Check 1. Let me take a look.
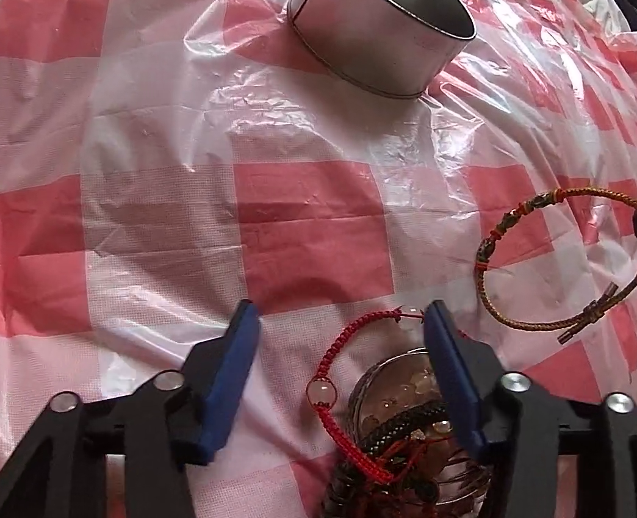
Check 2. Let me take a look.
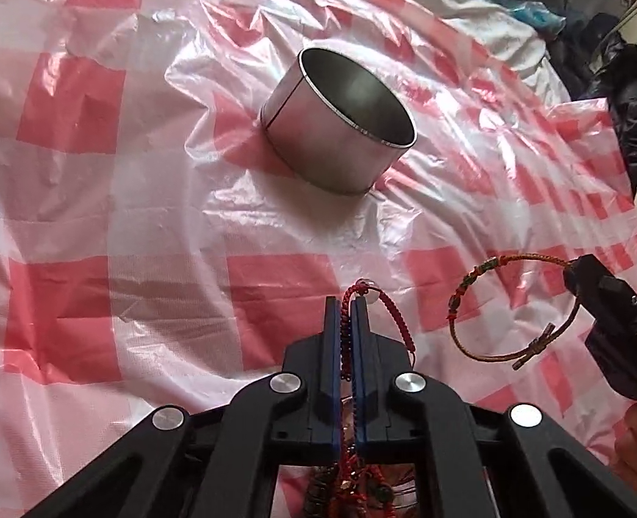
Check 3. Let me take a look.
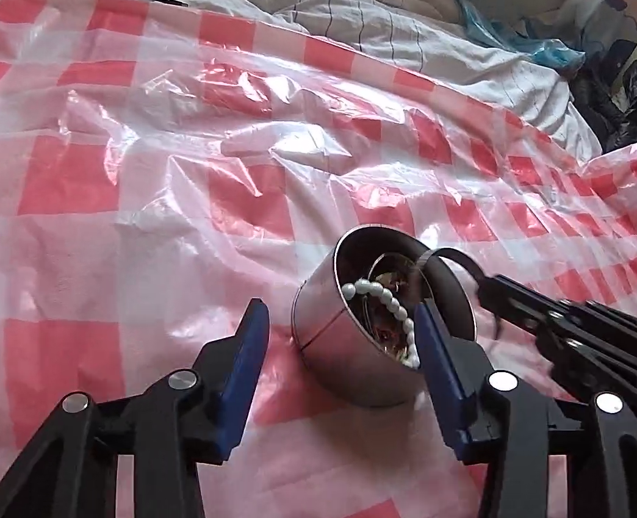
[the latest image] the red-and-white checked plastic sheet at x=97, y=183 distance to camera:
17.3 cm.
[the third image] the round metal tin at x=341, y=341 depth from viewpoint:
17.9 cm.
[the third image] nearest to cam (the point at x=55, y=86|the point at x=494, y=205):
The point at x=55, y=86.
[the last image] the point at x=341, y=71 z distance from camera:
36.4 cm.
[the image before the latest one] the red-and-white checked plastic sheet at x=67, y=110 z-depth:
14.6 cm.
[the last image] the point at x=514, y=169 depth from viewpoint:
49.4 cm.
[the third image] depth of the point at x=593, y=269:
40.5 cm.
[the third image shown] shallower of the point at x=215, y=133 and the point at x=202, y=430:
The point at x=202, y=430.
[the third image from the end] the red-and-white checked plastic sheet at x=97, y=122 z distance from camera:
11.2 cm.
